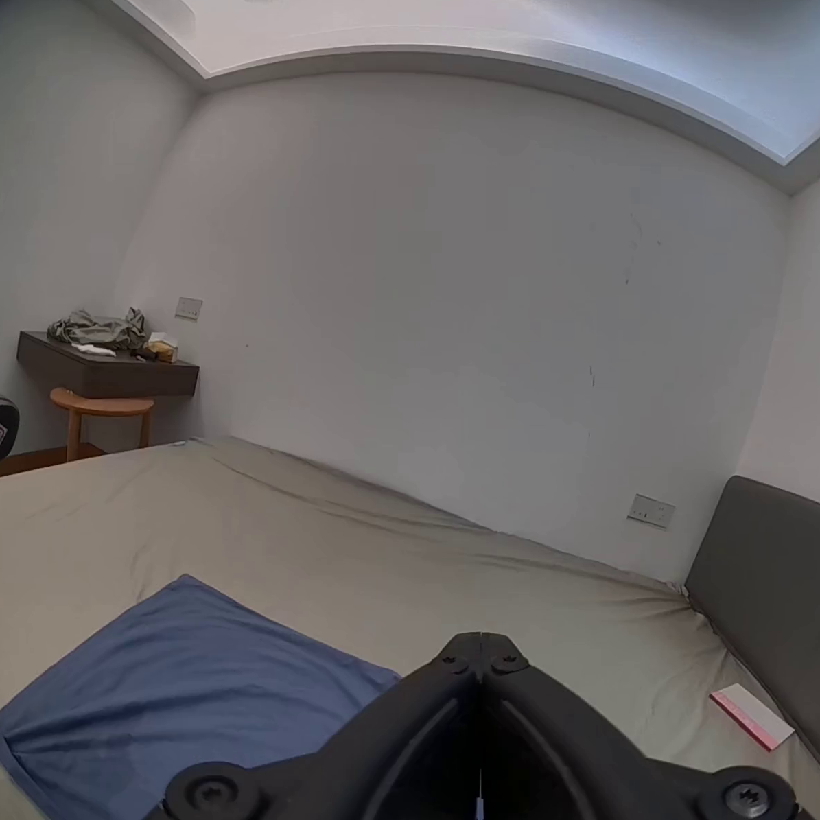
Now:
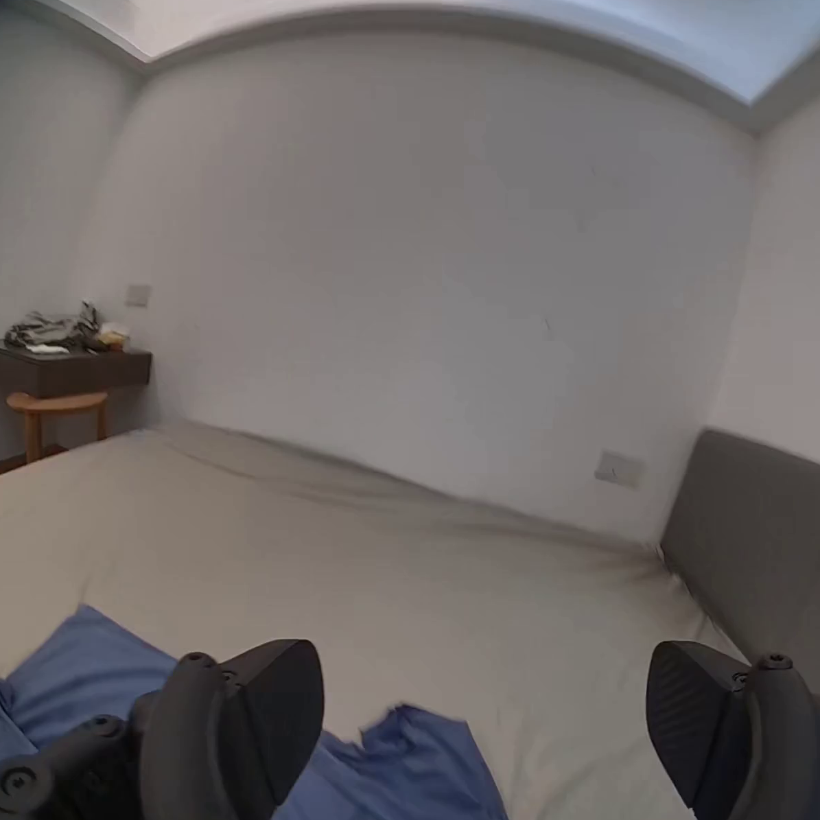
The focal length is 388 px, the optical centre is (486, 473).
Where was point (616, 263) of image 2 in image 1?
[655, 314]
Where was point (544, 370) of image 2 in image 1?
[584, 414]
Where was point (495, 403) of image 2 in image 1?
[535, 443]
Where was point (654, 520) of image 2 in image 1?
[681, 560]
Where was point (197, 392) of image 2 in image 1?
[242, 409]
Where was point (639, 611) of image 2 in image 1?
[666, 644]
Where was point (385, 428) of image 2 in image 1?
[429, 460]
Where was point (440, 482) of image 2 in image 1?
[478, 515]
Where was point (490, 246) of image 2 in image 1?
[539, 292]
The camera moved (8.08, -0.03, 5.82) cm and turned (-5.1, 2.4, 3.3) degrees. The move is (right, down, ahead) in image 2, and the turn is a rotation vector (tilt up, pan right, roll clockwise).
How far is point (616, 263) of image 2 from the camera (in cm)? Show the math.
Same point in image 1: (655, 314)
Lens distortion: too large to triangulate
Depth ≈ 119.1 cm
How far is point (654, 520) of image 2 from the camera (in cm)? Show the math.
Same point in image 1: (681, 560)
Lens distortion: too large to triangulate
Depth ≈ 142.9 cm
